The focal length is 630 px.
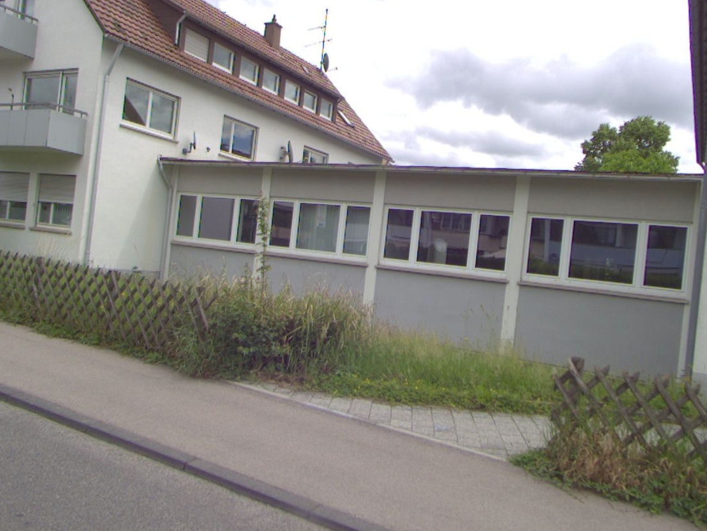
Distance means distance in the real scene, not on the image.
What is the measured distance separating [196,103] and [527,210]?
11600mm

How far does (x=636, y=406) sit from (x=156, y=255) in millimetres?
15906

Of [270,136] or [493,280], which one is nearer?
[493,280]

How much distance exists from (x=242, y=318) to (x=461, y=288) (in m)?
8.95

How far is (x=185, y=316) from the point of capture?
22.2ft

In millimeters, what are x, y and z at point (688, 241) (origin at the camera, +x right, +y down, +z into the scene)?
(6776, -466, 12560)

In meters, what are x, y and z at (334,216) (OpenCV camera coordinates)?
(-0.53, -1.30, 17.15)

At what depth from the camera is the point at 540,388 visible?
22.5 feet

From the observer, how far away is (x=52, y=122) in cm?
1635

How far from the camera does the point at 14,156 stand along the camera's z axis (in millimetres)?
18835

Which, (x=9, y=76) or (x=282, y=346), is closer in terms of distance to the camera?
(x=282, y=346)

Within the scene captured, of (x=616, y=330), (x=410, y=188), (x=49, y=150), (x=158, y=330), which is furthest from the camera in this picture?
(x=49, y=150)

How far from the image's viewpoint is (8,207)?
19.0 meters

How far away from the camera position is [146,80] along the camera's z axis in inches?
730

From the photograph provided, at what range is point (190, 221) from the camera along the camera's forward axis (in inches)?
810

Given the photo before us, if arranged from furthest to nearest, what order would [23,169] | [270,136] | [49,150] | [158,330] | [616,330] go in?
[270,136]
[23,169]
[49,150]
[616,330]
[158,330]

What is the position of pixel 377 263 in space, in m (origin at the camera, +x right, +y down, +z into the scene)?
(0.63, -0.04, 15.97)

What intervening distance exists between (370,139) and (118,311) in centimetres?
2508

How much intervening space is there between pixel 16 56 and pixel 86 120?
3.59 m

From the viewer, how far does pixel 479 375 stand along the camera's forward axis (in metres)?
6.96

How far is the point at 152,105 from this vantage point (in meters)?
22.4

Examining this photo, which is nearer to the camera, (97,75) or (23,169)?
(97,75)

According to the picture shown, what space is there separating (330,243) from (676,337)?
8725mm
